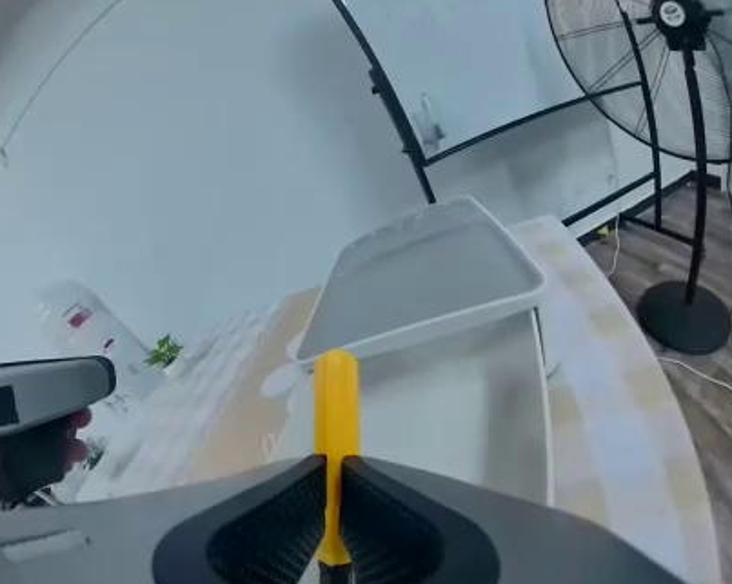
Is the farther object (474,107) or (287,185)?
(287,185)

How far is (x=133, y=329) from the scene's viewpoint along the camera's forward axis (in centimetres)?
117.9

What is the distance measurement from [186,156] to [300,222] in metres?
0.548

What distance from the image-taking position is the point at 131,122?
825mm

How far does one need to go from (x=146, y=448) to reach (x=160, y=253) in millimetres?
1013

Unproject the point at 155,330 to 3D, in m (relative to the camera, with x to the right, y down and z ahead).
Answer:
(-1.111, 0.182, 1.206)

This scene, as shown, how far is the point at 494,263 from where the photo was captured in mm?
195

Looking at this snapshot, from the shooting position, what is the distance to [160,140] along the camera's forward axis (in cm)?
88.7

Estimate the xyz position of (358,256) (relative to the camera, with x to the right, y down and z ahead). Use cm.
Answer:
(-0.9, -4.5, 34.8)

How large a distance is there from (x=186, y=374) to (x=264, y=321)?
225 mm

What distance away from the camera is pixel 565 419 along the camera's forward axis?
0.148 m

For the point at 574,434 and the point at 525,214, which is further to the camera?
the point at 525,214

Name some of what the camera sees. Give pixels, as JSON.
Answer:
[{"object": "yellow-handled screwdriver", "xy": [336, 432]}]

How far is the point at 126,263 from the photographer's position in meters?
1.046

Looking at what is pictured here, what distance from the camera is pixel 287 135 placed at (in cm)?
97.5

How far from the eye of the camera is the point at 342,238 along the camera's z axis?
1166mm

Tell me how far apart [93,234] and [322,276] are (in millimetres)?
1143

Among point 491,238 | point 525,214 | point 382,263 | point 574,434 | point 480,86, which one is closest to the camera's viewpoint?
point 574,434
